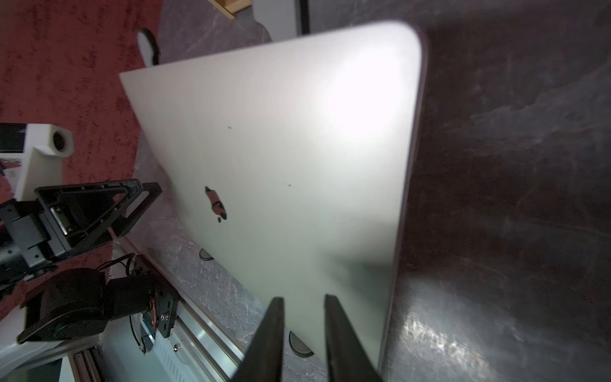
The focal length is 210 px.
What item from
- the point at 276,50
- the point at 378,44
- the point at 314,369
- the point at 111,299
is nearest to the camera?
the point at 378,44

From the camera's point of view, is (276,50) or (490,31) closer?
(276,50)

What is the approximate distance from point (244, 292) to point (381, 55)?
271mm

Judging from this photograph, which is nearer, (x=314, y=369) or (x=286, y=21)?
(x=286, y=21)

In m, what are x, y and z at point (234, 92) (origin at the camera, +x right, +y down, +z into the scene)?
(-0.036, -0.047, 0.113)

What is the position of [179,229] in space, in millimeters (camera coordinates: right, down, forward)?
(-218, 69, 380)

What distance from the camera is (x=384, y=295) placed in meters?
0.096

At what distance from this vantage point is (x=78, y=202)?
223 mm

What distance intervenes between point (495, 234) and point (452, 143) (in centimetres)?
6.1

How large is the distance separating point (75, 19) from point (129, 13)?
0.390 feet

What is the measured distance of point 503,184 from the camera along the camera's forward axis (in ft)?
0.440

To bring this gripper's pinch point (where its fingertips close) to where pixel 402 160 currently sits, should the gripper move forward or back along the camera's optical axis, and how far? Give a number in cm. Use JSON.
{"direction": "back", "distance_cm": 2.8}

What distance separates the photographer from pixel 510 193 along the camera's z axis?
0.433ft

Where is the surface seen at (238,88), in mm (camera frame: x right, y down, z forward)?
(-32, -47, 109)

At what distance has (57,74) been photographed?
486 mm

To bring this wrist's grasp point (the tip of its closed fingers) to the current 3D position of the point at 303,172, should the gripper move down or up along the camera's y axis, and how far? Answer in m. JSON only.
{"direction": "up", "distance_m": 0.057}

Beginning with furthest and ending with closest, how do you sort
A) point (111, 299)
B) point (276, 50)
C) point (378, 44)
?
point (111, 299) → point (276, 50) → point (378, 44)

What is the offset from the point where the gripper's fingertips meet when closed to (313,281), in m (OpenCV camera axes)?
(0.007, 0.004, 0.038)

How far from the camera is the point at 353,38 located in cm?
6.4

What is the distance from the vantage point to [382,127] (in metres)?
0.068

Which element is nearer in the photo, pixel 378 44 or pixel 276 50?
pixel 378 44

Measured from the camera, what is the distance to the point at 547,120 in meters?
0.126

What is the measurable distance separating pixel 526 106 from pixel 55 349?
91.6 cm

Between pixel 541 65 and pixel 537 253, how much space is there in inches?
4.14

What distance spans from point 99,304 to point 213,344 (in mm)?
183

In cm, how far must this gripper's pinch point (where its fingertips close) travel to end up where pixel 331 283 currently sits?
3.0

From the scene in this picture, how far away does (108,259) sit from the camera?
1.940 ft
